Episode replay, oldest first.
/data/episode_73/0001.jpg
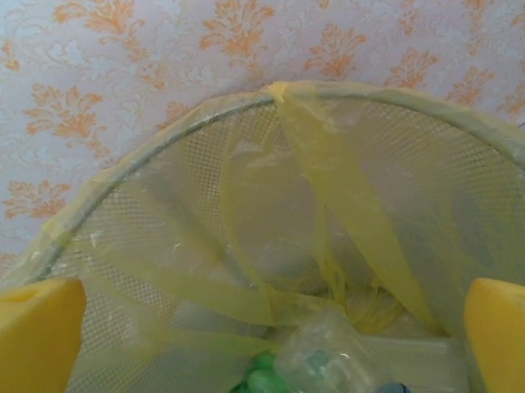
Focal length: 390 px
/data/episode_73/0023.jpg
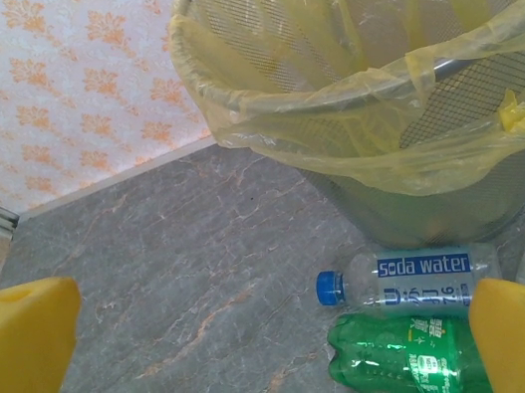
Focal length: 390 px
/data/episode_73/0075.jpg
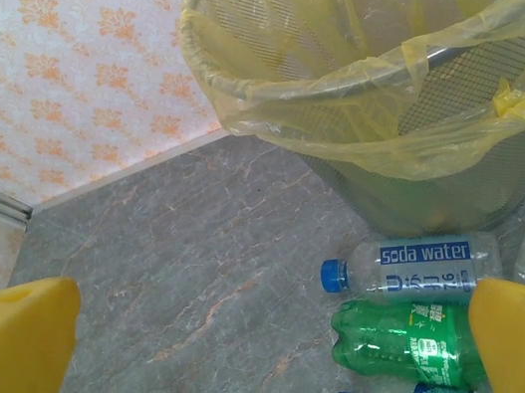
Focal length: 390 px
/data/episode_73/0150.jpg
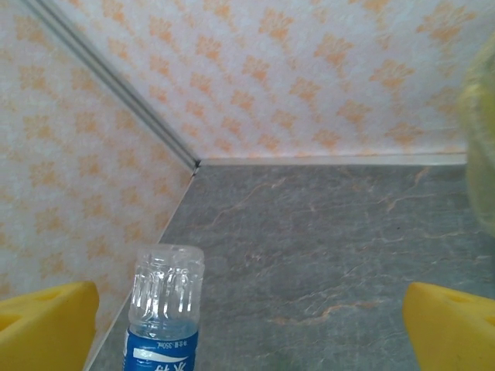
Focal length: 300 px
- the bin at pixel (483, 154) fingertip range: 18.1 cm
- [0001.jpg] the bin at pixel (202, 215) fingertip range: 18.5 cm
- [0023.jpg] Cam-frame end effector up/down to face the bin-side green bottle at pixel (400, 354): Down
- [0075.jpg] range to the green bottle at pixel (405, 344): 30.7 cm
